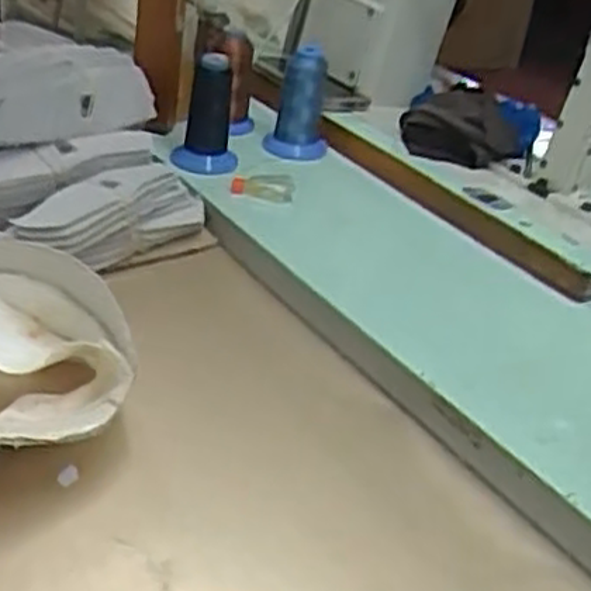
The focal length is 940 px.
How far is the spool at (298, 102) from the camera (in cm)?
104.2
